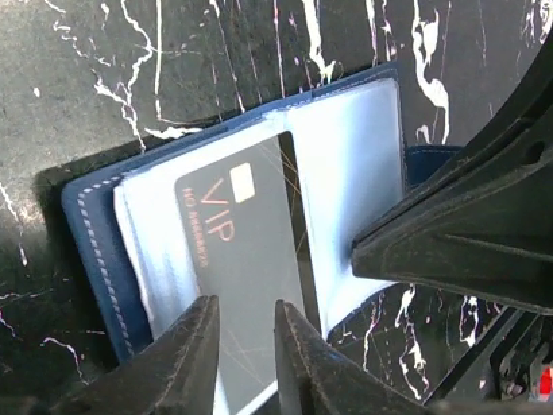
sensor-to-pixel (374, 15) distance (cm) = 22.5
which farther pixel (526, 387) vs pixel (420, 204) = pixel (526, 387)
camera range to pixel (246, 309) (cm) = 17.7
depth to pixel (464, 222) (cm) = 19.4
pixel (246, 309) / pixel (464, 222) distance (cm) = 8.5
